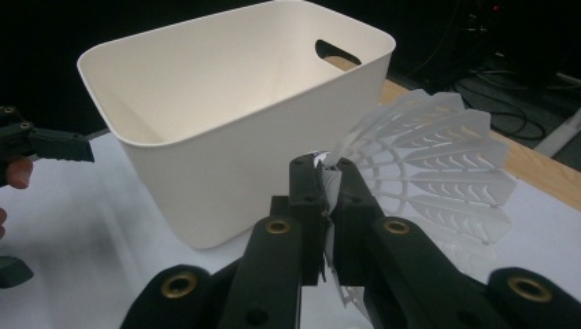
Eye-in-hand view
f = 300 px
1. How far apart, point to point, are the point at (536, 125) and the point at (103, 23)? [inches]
73.2 in.
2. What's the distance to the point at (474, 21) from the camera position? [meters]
1.511 m.
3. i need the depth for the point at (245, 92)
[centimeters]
41.3 cm.
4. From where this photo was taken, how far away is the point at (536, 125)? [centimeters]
138.1 cm.
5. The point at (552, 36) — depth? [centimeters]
130.2 cm.
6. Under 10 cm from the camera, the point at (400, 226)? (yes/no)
Yes.
